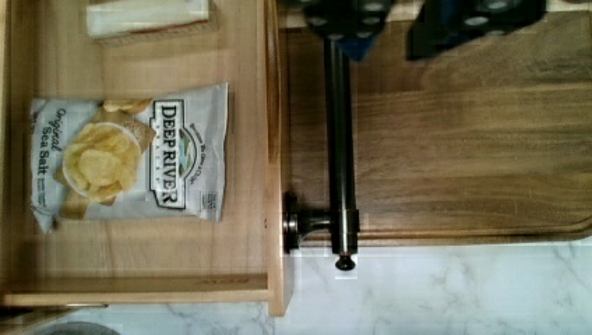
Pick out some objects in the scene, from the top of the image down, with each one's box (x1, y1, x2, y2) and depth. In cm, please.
wooden drawer: [0, 0, 290, 315]; 43.2 cm
wooden cutting board: [289, 13, 592, 244]; 41.2 cm
chip bag: [31, 84, 228, 232]; 38.4 cm

